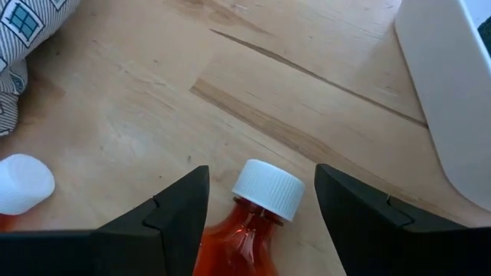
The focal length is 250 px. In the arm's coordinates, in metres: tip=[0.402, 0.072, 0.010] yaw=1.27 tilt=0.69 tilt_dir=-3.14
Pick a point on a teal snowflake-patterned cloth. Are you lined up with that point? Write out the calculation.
Teal snowflake-patterned cloth: at (33, 18)
Going straight down, the gripper lands at: (268, 180)
Offset right in the picture ≈ -0.133 m
Offset up in the picture ≈ 0.094 m
Picture right, in the arm's axes = (cos(yaw), sin(yaw)) = (cos(1.27), sin(1.27)) = (0.296, 0.955)
Picture up, in the arm's axes = (-sin(yaw), cos(yaw)) = (-0.955, 0.296)
Move = offset right × picture right + offset up × picture up = -0.133 × (0.296, 0.955) + 0.094 × (-0.955, 0.296) = (-0.129, -0.099) m
Goal = tip + move = (0.402, 0.072) + (-0.129, -0.099) = (0.273, -0.027) m
Distance to move = √((-0.129)² + (-0.099)²) = 0.163 m
Lined up (within 0.02 m)? 0.163 ≥ 0.02, so no
